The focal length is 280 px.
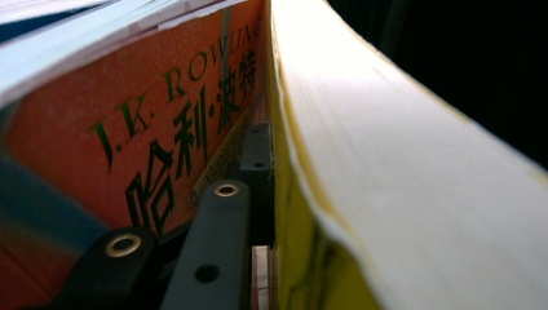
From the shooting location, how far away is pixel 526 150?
91.9 cm

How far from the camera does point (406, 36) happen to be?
1166 millimetres

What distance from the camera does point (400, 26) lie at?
1154 millimetres

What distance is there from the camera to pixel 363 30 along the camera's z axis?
2202 mm

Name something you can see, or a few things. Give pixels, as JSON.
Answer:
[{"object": "yellow book", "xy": [401, 194]}, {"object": "orange-covered book", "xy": [128, 122]}]

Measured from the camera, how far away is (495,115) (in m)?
1.029
